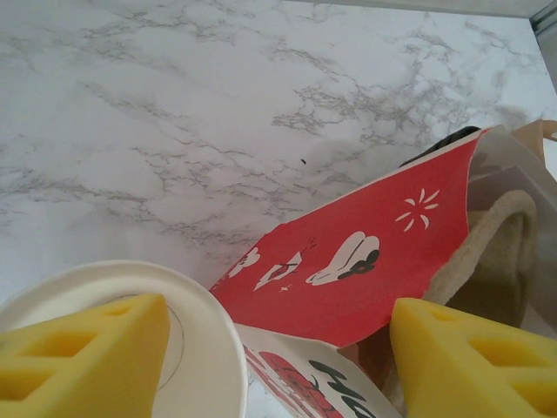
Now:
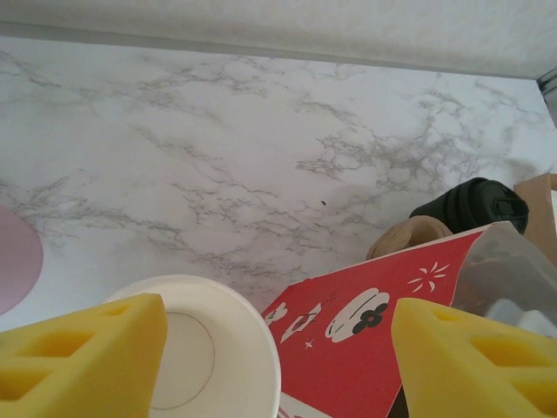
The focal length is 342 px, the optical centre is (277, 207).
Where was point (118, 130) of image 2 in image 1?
[63, 87]
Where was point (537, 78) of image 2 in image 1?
[530, 17]
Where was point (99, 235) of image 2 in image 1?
[51, 210]
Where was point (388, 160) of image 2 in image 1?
[372, 112]
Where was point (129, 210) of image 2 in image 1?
[84, 179]
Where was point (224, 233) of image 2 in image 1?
[195, 200]
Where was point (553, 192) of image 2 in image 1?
[544, 141]
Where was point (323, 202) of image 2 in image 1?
[303, 161]
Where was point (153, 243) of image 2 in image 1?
[115, 215]
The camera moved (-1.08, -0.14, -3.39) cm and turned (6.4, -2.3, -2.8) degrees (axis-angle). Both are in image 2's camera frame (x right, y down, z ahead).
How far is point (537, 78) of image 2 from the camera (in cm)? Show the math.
Same point in image 1: (530, 17)
Lens distortion: small
With the camera's turn undone = (530, 17) rotated by (-6.4, 2.3, 2.8) degrees = (546, 72)
Shift in x = 546 − 537 = 9 px, too small to triangulate
Depth by eye ≈ 70.6 cm
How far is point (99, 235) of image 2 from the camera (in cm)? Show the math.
Same point in image 1: (51, 210)
Lens distortion: small
With the camera's turn undone = (51, 210) rotated by (-6.4, 2.3, 2.8) degrees = (68, 237)
Shift in x = 68 − 99 = -31 px
Pixels from centre = 68 − 277 = -209 px
Depth = (focal length × move right − pixels from centre × move ahead) ÷ shift = (342 × (-1.08) − (-209) × (-3.39)) ÷ (-31) = (-369.36 − 708.51) ÷ (-31) = -1077.87 ÷ (-31) = 34.8 cm
